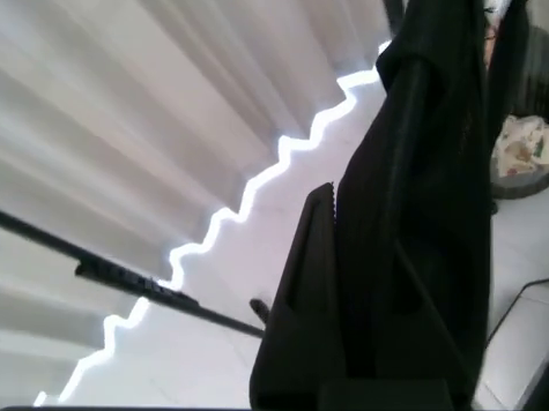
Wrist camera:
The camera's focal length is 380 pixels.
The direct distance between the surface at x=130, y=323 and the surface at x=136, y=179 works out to 0.54 metres.
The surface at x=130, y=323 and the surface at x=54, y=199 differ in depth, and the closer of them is the surface at x=54, y=199.
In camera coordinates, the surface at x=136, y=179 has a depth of 1.29 metres.
